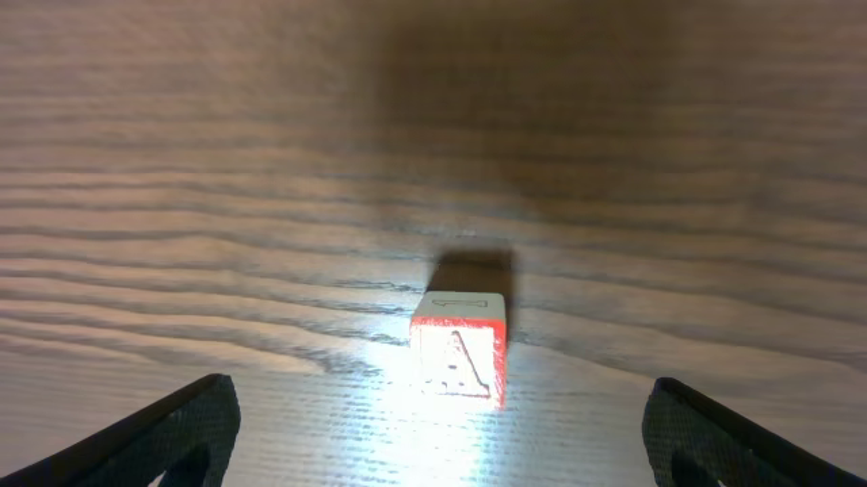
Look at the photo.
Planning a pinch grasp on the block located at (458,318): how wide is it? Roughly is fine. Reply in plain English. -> The physical width of the block located at (458,318) comes out to 3 cm.
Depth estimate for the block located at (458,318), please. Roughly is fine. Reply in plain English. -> The camera is separated from the block located at (458,318) by 13 cm.
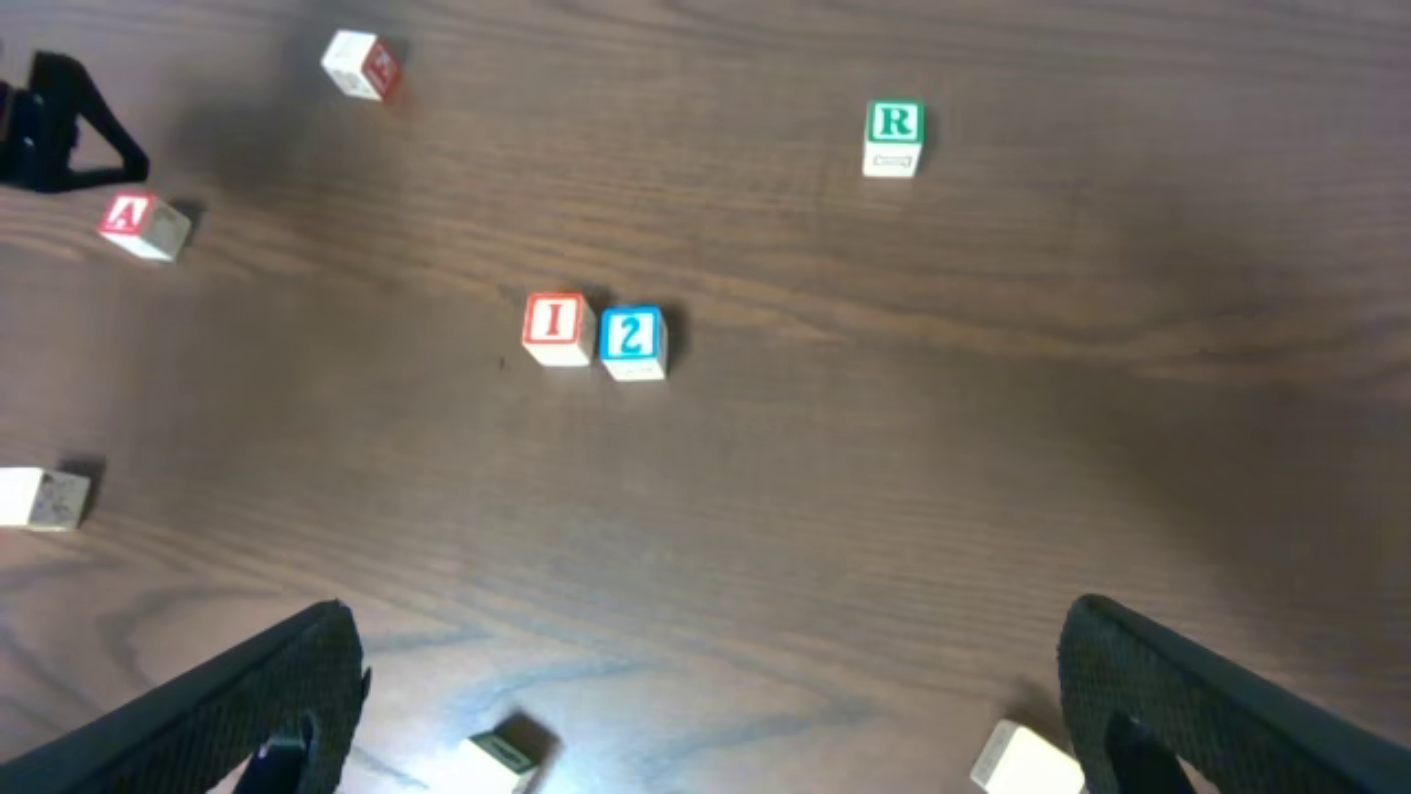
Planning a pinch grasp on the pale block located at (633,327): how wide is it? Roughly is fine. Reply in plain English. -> The physical width of the pale block located at (633,327) comes out to 3 cm.
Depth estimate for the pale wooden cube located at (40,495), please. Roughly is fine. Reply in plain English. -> The camera is separated from the pale wooden cube located at (40,495) by 39 cm.
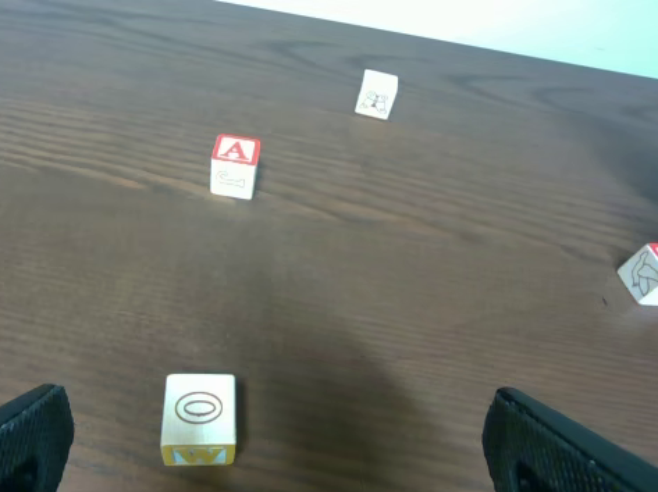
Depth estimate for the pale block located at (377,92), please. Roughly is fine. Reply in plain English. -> The camera is separated from the pale block located at (377,92) by 39 cm.
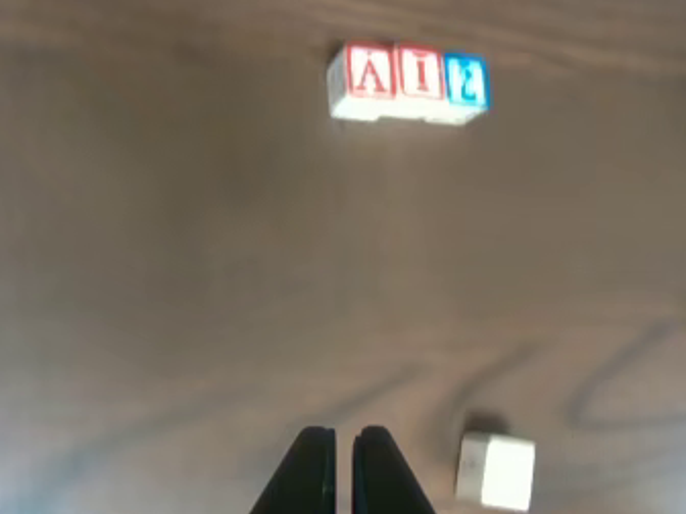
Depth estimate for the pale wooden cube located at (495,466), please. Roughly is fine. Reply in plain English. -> The camera is separated from the pale wooden cube located at (495,466) by 34 cm.
